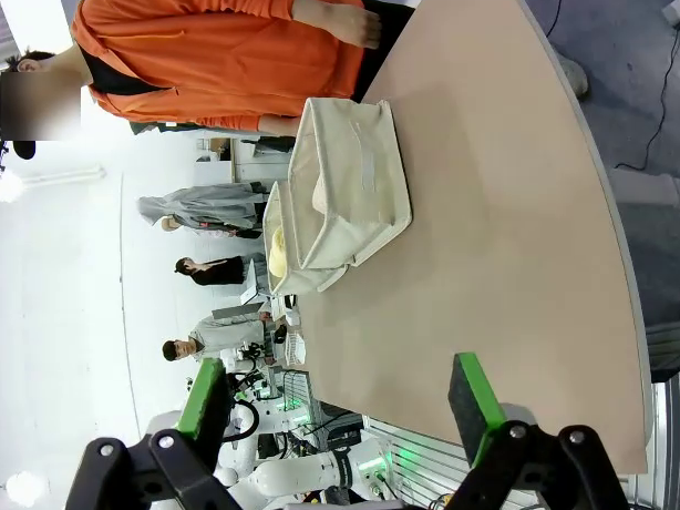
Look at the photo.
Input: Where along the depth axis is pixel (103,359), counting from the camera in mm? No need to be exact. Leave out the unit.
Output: 4296
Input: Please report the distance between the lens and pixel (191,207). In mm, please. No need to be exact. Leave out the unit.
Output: 2735
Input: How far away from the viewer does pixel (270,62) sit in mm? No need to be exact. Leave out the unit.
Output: 718
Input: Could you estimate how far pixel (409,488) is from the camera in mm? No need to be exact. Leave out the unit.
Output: 955
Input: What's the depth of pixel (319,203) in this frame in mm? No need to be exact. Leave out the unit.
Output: 799
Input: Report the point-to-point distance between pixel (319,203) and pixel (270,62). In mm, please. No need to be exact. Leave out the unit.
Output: 299
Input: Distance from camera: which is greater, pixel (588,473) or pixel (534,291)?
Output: pixel (534,291)
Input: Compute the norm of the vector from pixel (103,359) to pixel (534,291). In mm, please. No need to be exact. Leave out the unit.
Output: 5181
